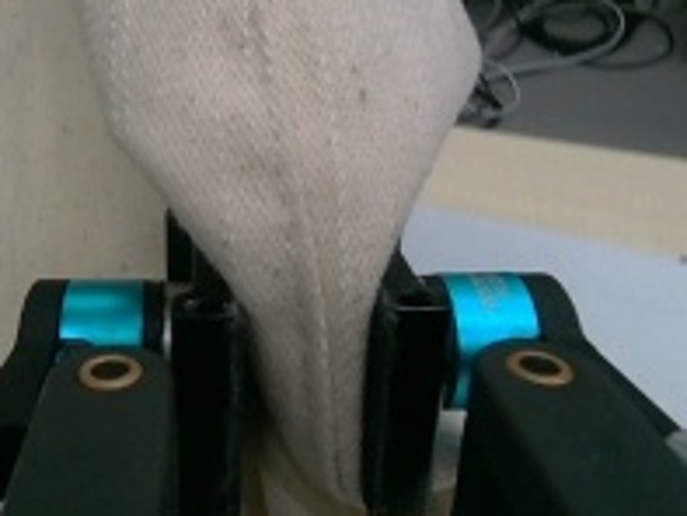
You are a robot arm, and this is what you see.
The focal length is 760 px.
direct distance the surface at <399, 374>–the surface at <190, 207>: 3 cm.
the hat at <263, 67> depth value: 7 cm.
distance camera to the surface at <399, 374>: 9 cm.
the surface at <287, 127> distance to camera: 7 cm.
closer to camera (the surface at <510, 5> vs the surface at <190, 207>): The surface at <190, 207>.
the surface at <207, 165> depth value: 7 cm.
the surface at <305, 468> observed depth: 9 cm.
